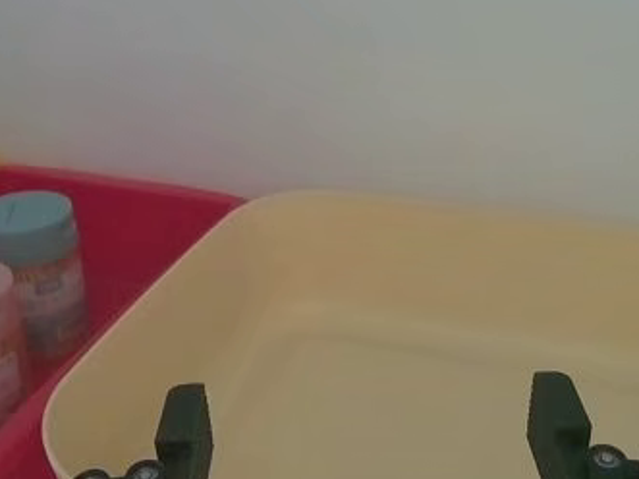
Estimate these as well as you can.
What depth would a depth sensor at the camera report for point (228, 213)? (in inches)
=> 16.0
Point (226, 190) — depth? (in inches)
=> 19.2
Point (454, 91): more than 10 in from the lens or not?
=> yes
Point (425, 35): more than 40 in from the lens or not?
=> no
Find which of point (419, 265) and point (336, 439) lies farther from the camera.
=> point (419, 265)
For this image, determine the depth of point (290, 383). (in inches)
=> 15.9
